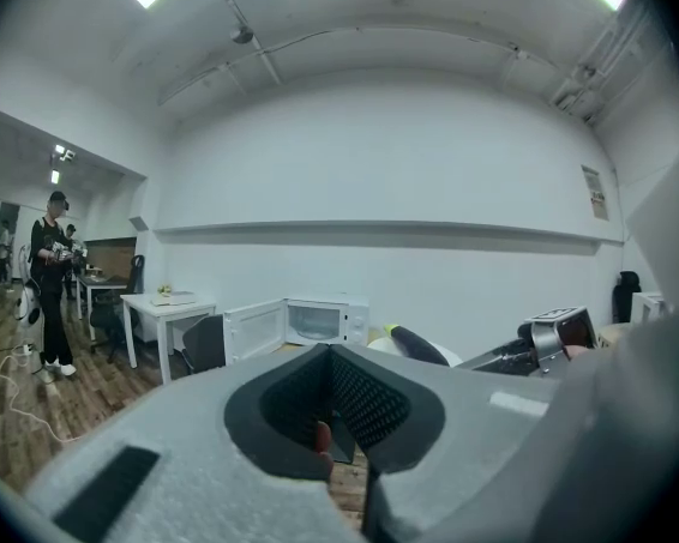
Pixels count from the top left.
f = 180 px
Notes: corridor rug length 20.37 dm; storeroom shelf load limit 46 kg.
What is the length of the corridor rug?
20.37 dm
500mm: is the spot at (482,350) farther than that from the camera?
yes
closer to camera: the spot at (203,212) or the spot at (406,114)?
the spot at (406,114)
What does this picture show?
A wide-angle view past a gripper's jaws into a white-walled room with a wooden floor, an open appliance, tables, chairs and people off to the left.
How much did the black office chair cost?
Can't tell from the photo.
How far is the spot at (203,212) located from the eggplant located at (418,343), in mm? Roughly is fine.
1866mm
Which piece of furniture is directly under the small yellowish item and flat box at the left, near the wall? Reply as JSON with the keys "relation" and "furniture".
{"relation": "under", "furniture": "white table"}
